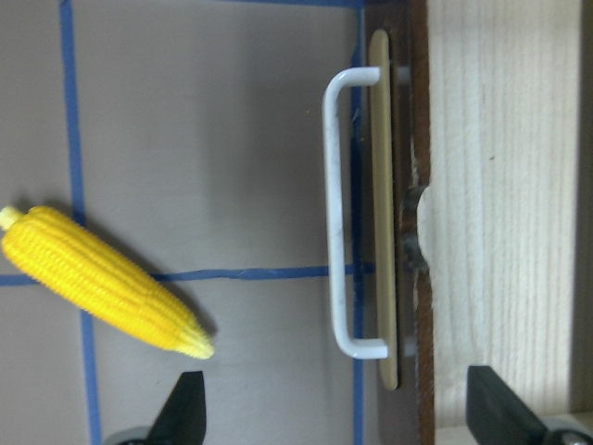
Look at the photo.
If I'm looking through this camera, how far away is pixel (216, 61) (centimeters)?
36.9 centimeters.
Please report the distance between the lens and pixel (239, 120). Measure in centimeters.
37.7 centimeters.
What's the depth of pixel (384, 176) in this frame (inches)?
9.3 inches.
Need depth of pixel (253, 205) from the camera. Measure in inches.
15.2 inches.
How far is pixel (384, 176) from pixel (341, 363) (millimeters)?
239 millimeters.
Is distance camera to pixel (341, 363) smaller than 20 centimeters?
Nope.
